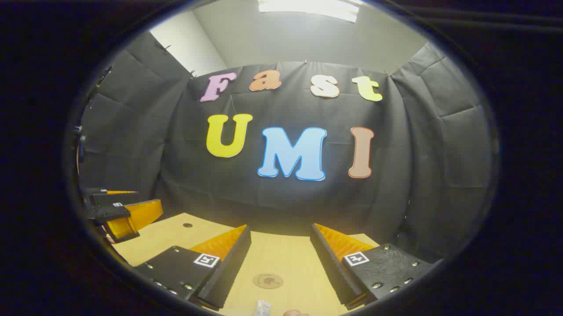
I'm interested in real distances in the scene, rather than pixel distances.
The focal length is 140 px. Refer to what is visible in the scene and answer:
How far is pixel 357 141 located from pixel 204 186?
938 mm

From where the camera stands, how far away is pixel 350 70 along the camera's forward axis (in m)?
0.78

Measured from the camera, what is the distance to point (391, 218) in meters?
0.58

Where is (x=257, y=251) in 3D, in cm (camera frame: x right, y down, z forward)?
(-10.0, 41.1, 45.7)

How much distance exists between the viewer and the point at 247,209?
2.352 ft

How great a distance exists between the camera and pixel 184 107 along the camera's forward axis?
0.91 metres

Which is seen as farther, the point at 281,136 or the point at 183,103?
the point at 183,103

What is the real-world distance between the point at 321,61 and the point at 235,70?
1.27 meters

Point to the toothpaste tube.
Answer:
[263, 308]

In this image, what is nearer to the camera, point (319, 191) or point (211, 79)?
point (319, 191)

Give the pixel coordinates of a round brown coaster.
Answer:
(268,280)

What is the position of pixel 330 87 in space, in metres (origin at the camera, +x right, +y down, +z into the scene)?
(0.317, -0.558, 0.771)

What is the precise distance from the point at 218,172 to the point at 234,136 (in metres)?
0.26

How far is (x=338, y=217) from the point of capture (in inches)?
25.40

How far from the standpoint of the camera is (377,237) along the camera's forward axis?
0.58 m

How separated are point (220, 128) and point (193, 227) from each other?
686 millimetres

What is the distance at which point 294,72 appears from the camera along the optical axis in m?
0.83

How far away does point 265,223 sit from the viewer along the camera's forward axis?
0.69m

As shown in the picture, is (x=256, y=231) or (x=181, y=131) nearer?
(x=256, y=231)
